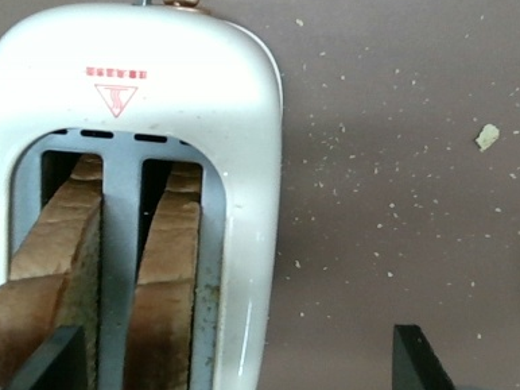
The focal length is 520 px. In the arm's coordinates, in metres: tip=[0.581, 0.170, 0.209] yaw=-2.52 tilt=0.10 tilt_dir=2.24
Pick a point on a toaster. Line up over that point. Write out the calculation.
Toaster: pixel (128, 216)
Going straight down, the gripper lands at: (248, 261)
Offset right in the picture ~ -0.051 m
Offset up in the picture ~ 0.019 m
Picture right, in the arm's axes = (cos(yaw), sin(yaw)) = (cos(-2.52), sin(-2.52)) = (-0.813, -0.582)
Picture up, in the arm's axes = (-sin(yaw), cos(yaw)) = (0.582, -0.813)
Move = offset right * picture right + offset up * picture up = -0.051 * (-0.813, -0.582) + 0.019 * (0.582, -0.813) = (0.053, 0.014) m
Target = tip + move = (0.581, 0.170) + (0.053, 0.014) = (0.634, 0.184) m
Length of the move = sqrt(0.053**2 + 0.014**2) = 0.055 m
Lined up to begin with (within 0.02 m)? 0.055 >= 0.02, so no
